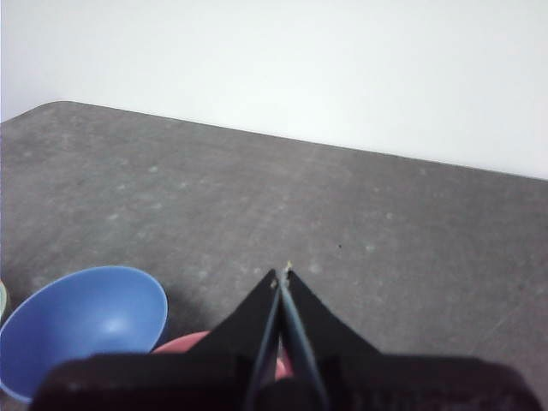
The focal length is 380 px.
Quick check: how far is the surface at <125, 212> from the blue bowl at <81, 325> (inches)?
Answer: 8.9
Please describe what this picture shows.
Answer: A dark gripper is positioned over a speckled grey surface with a blue bowl on the left, a partly hidden reddish object behind the gripper, and a plain white background.
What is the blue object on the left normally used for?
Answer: Holding food
What's the front-to-back distance from the surface at <260, 343> to the blue bowl at <81, 325>, relative to the camera (inches)?
Answer: 12.9
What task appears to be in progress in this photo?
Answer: Handling tableware with a gripper
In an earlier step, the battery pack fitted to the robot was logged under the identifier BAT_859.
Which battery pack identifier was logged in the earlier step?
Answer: The logged battery pack identifier was BAT_859.
